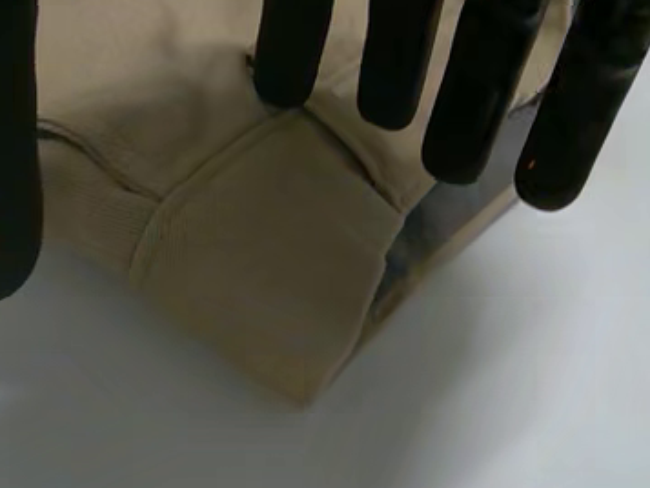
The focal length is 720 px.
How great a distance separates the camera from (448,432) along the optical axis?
0.27m

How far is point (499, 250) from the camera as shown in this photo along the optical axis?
32.8 cm

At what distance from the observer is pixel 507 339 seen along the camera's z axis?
0.30 m

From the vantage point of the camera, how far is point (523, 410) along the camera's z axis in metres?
0.29

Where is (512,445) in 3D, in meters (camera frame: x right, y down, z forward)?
(0.073, 0.079, 0.281)

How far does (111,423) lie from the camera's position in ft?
0.74

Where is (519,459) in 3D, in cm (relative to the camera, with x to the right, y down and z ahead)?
(7.5, 8.4, 27.9)

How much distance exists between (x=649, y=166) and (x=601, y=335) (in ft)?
0.43

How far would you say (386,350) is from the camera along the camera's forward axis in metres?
0.28

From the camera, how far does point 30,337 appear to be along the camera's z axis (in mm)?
226

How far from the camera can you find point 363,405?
26.5 cm

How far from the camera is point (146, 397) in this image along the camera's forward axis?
233 mm

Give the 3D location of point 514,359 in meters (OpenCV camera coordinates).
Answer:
(0.078, 0.048, 0.300)

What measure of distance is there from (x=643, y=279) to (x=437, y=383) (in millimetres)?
139
